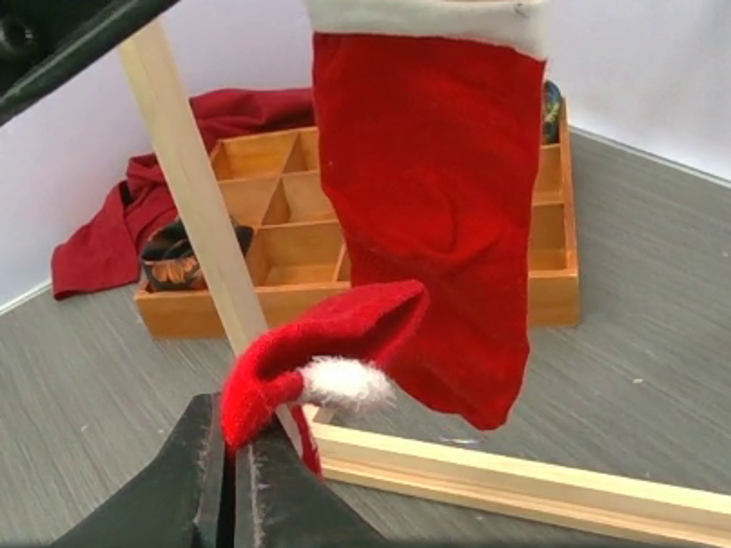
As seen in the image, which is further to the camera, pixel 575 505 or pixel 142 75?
pixel 575 505

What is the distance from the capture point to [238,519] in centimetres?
8.7

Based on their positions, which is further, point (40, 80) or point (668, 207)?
point (668, 207)

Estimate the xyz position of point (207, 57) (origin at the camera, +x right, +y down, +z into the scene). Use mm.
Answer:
(-175, -238, 861)

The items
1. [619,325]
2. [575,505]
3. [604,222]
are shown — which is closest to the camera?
[575,505]

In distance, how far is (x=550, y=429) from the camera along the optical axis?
0.526 meters

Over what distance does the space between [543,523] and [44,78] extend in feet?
1.384

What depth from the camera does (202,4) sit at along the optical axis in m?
0.831

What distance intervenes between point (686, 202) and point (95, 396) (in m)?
0.509

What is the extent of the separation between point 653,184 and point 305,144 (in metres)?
0.324

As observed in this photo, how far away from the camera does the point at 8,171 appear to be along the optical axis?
779 mm

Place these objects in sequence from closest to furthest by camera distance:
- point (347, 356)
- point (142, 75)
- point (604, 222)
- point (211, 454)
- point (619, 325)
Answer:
point (211, 454) < point (347, 356) < point (142, 75) < point (619, 325) < point (604, 222)

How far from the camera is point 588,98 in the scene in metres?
0.801

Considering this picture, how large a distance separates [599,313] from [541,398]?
0.303 feet

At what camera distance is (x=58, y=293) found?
734mm

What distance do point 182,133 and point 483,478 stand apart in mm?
266

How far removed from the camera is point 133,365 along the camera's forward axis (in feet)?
2.106

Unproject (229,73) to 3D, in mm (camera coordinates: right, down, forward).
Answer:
(-155, -226, 886)

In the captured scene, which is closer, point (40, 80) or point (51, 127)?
point (40, 80)

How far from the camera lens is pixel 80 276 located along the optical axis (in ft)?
2.445

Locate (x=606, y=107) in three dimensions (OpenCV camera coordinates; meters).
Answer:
(0.221, -0.154, 0.787)

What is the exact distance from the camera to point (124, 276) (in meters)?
0.742

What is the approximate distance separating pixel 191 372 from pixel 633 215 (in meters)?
0.384
